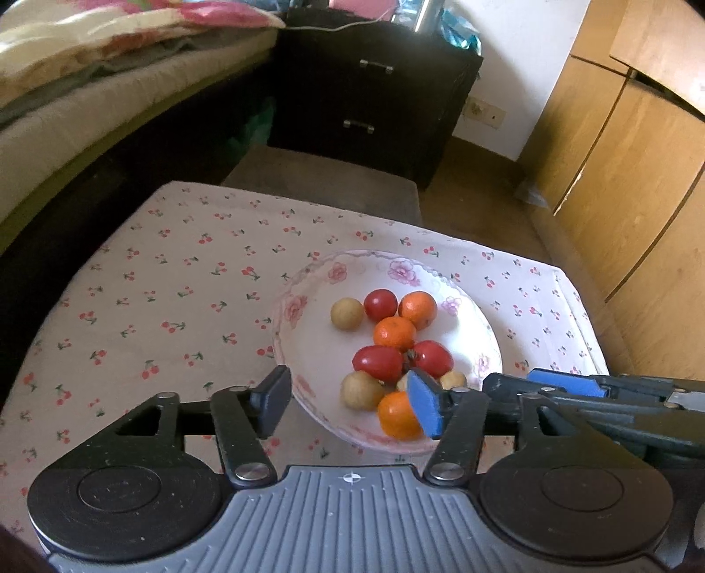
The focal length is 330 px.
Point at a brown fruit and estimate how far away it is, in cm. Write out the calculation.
Position in the image: (361, 390)
Edges: (350, 409), (370, 376)
Span in the image = √((370 - 350)² + (409 - 376)²) = 39 px
Actual span ≈ 2.7 cm
Depth = focal length · actual span / span in the image = 330 · 2.7 / 39 = 22.8 cm
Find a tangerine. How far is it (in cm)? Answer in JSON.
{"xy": [395, 418], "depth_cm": 19.4}
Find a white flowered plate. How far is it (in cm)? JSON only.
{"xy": [315, 355], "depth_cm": 24.4}
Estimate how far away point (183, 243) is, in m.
0.296
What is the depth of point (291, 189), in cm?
41.9
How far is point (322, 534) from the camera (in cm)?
4.4
